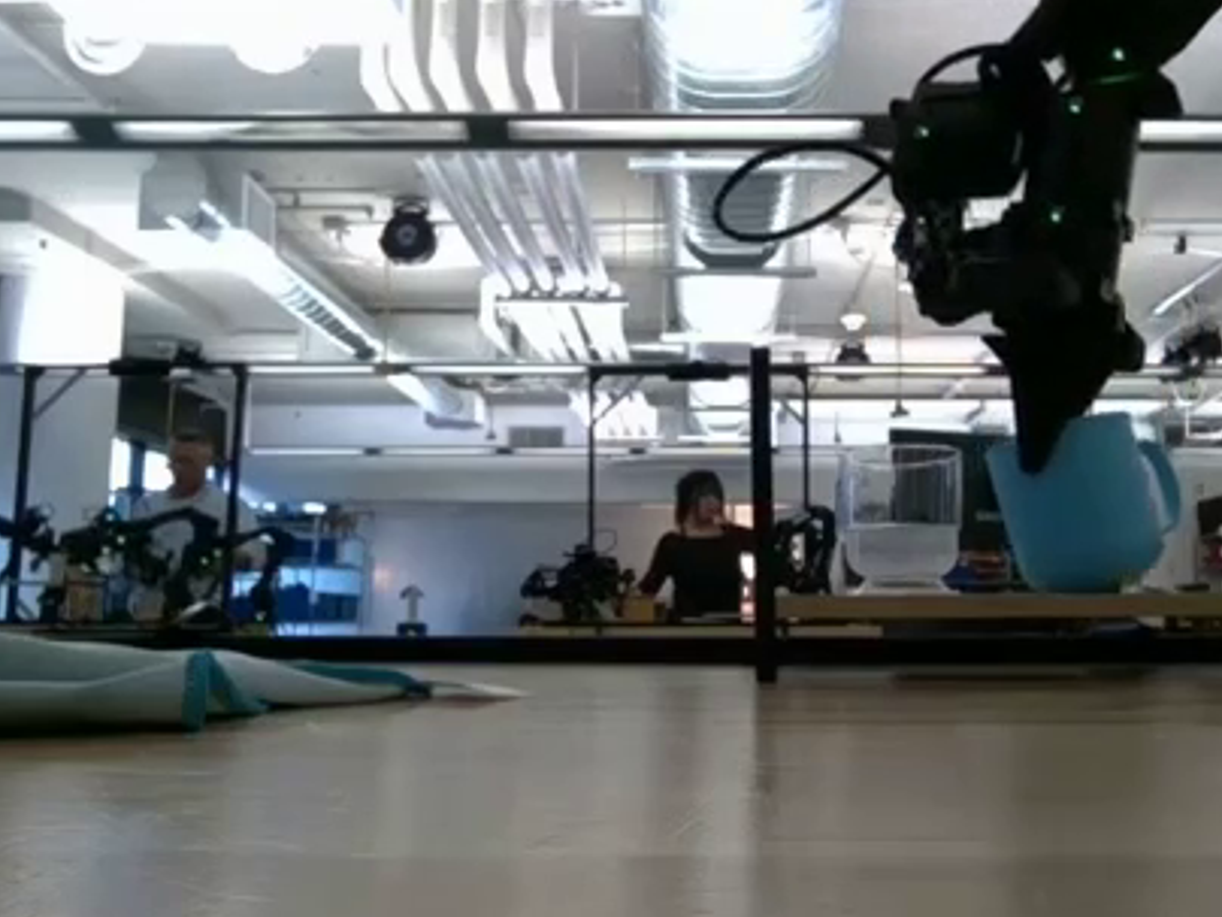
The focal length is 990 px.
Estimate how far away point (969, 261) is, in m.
0.484
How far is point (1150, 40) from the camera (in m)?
0.530
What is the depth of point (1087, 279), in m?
0.520
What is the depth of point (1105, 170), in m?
0.522
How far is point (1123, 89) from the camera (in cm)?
52.1
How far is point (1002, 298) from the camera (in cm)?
47.4
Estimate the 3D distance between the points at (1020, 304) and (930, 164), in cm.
14.6
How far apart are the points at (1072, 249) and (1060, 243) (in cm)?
0.7
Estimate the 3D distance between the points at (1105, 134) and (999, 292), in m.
0.126
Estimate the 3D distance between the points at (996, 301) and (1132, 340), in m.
0.153
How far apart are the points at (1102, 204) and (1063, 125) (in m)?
0.050
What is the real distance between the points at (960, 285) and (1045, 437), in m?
0.107
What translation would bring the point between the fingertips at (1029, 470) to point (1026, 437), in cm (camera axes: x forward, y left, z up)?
-0.9, 0.5, 1.8
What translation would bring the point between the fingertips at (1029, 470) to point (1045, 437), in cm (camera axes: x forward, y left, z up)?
-1.5, -0.3, 1.8
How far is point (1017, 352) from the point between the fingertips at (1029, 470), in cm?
6.7
